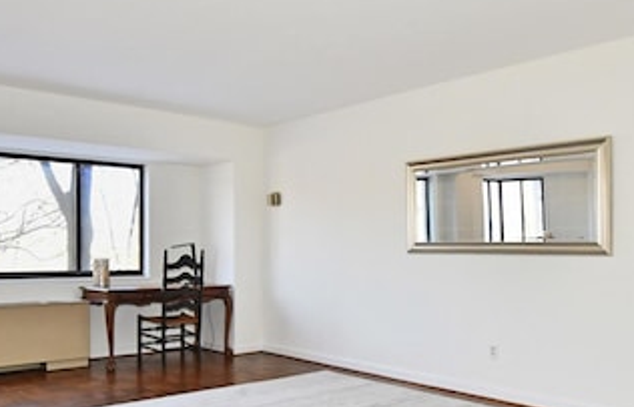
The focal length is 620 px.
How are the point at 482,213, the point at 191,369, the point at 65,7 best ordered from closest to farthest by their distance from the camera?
the point at 65,7 → the point at 482,213 → the point at 191,369

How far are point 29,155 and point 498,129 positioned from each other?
432 centimetres

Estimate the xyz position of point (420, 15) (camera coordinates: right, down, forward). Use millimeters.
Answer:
(581, -1066, 3592)

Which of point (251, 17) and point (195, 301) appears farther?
point (195, 301)

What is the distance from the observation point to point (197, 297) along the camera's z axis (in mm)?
6138

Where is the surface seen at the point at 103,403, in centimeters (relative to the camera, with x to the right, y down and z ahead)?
(-152, 143, 434)

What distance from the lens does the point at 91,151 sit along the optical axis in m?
5.90

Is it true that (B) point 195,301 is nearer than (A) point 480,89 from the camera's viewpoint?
No

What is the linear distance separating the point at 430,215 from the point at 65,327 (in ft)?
11.5

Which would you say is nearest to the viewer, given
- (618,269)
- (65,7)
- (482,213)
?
(65,7)

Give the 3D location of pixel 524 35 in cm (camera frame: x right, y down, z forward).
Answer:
(128, -104, 395)

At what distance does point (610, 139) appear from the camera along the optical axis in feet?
13.4

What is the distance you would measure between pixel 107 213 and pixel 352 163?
2.67 m

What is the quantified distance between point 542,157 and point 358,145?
5.92 ft

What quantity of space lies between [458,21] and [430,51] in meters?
0.56

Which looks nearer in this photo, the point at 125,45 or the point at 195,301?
the point at 125,45

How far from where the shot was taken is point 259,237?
266 inches

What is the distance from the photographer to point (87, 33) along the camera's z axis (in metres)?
3.78

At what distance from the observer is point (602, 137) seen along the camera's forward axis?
13.5 ft

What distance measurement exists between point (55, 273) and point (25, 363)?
3.11ft

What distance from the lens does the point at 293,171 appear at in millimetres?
6422

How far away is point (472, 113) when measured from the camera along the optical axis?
4.85 m

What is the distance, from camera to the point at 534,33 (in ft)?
12.8
